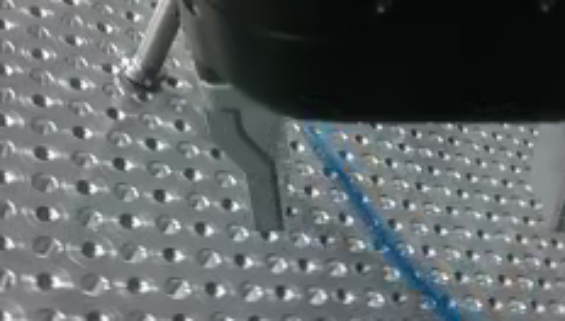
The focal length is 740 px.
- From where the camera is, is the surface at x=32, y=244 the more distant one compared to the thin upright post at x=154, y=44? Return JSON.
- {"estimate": false}
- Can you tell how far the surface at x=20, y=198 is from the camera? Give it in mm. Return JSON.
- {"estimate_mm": 264}
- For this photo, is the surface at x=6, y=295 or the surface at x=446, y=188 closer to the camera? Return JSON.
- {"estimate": "surface at x=6, y=295"}
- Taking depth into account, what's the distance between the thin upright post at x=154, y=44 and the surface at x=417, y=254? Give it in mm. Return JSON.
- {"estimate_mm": 149}
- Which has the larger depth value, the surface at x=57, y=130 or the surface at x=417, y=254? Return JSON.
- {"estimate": "surface at x=417, y=254"}
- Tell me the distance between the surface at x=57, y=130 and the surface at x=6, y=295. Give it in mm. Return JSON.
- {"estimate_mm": 77}
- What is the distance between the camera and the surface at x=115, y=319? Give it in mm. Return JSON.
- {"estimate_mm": 246}
